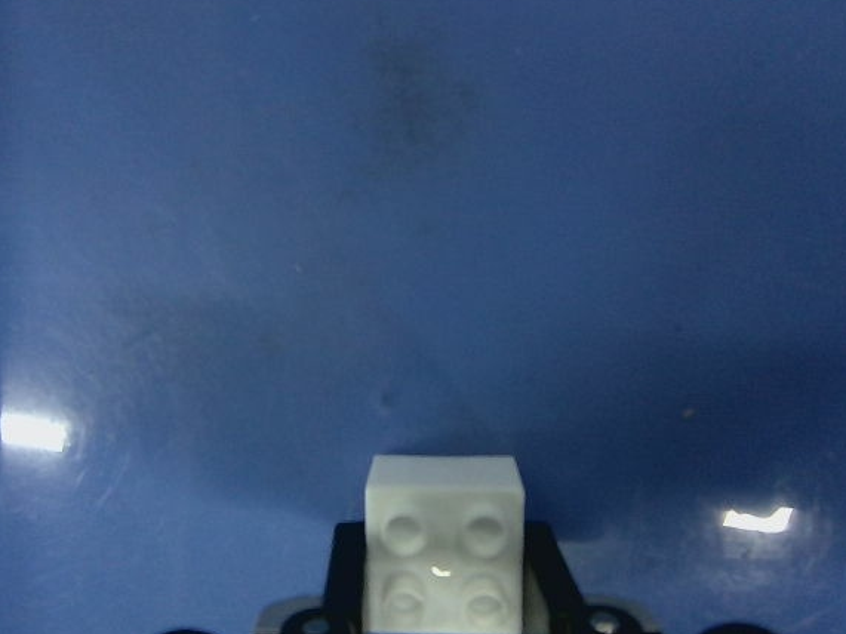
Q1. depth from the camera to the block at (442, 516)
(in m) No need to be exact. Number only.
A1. 0.14

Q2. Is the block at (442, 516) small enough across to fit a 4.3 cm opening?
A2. yes

